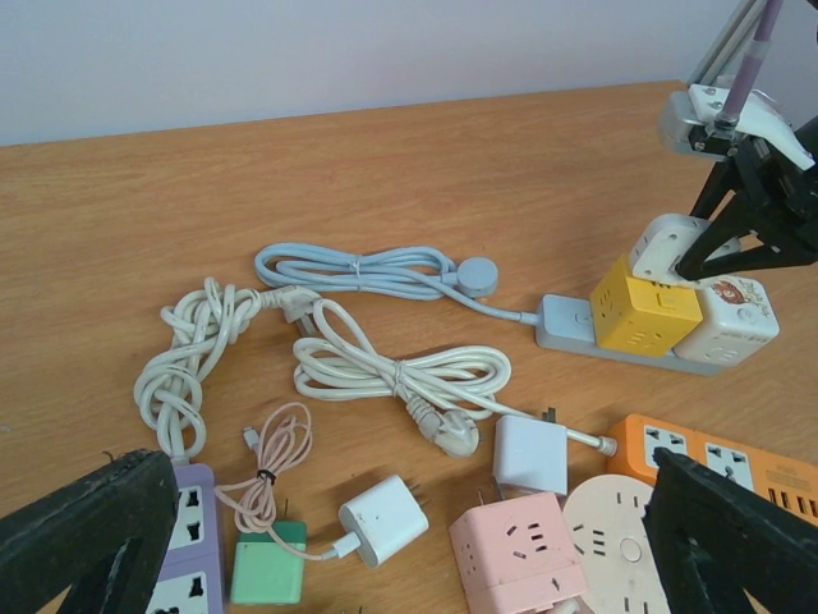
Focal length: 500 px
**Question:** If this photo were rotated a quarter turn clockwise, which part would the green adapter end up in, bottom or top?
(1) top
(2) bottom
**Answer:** (1)

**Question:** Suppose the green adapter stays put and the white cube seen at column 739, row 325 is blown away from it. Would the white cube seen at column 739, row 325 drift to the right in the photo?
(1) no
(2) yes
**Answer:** (2)

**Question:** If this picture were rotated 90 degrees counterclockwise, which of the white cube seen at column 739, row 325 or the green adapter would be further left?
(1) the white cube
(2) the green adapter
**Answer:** (1)

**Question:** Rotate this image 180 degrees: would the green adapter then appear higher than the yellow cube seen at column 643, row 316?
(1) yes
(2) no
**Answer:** (1)

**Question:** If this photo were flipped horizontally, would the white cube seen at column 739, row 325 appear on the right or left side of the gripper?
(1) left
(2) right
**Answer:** (1)

